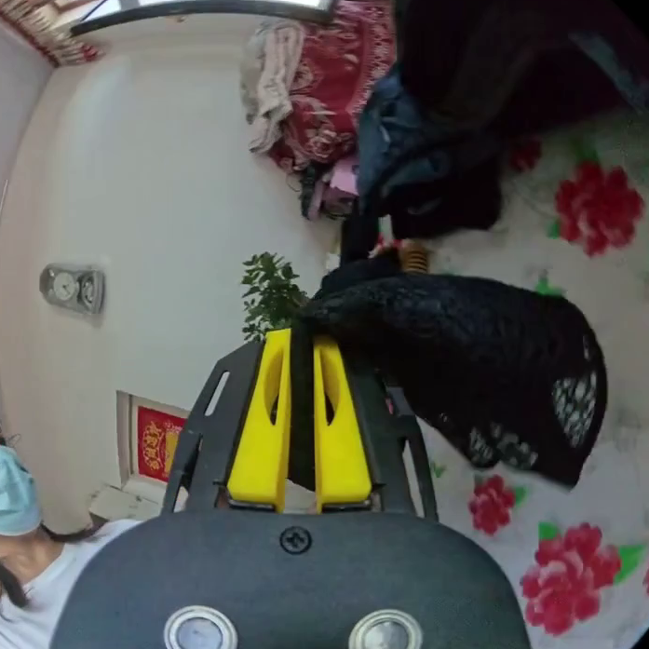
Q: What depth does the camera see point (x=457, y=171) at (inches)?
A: Roughly 20.0 inches.
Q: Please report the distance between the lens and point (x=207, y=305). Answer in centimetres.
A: Estimated at 152.1 centimetres.
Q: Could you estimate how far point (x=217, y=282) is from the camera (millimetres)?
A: Its depth is about 1512 millimetres.
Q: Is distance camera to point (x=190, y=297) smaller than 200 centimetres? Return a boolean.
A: True
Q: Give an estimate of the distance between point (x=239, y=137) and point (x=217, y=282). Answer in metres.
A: That's roughly 0.943 metres.
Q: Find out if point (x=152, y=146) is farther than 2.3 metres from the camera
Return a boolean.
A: False
